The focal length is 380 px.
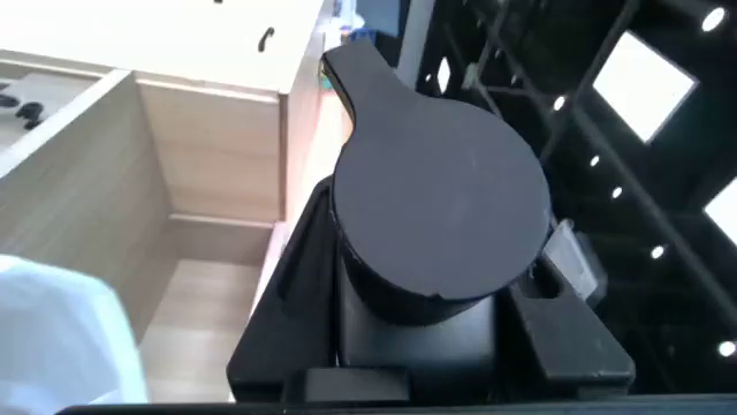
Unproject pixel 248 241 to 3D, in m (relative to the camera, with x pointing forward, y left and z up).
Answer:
(0.879, 0.278, -0.082)

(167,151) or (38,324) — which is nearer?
(38,324)

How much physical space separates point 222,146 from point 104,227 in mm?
247

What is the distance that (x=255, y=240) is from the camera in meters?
0.878

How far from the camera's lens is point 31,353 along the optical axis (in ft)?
1.430

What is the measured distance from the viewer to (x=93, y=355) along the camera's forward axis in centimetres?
46.3

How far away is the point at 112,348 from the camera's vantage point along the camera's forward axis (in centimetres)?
46.5

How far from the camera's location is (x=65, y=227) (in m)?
0.513

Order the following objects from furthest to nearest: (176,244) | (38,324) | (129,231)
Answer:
(176,244) → (129,231) → (38,324)

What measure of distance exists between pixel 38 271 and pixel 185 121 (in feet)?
1.278

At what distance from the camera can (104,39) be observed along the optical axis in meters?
0.708

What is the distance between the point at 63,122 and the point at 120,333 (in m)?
0.289

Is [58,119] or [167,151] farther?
[167,151]

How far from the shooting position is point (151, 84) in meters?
0.659

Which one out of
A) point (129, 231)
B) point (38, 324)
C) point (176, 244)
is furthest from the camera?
point (176, 244)

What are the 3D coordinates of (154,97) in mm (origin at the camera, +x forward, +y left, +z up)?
(673, 382, 196)

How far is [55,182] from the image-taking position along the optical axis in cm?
48.8

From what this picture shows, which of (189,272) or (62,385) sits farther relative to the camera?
(189,272)

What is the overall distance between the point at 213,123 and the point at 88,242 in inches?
11.26

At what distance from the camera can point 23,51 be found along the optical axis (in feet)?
2.029

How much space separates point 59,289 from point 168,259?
46.0 cm

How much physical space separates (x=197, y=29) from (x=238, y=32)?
90 millimetres

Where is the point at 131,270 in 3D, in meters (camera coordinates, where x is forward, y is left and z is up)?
(0.707, 0.445, -0.121)
